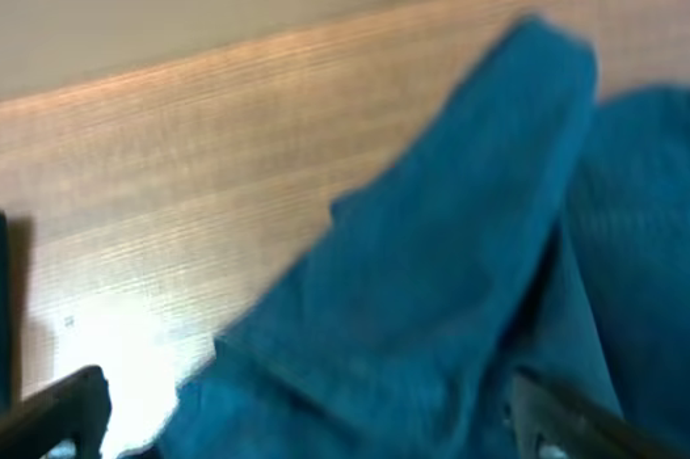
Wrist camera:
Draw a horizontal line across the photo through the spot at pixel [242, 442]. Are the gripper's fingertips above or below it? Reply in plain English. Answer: In the photo, the gripper's fingertips are above the spot at pixel [242, 442].
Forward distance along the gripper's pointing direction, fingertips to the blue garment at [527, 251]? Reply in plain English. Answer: Depth-wise, along the approach, the blue garment at [527, 251] lies in front of the fingers by 10.8cm.
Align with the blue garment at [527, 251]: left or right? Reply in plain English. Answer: With the gripper as reference, the blue garment at [527, 251] sits to the right.
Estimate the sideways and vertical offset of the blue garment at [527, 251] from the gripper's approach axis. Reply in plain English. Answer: The alignment correction needed for the blue garment at [527, 251] in the end effector's frame is 10.4cm right and 2.3cm down.
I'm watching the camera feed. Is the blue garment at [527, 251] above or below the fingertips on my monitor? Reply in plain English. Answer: In the image, the blue garment at [527, 251] is above the fingertips.
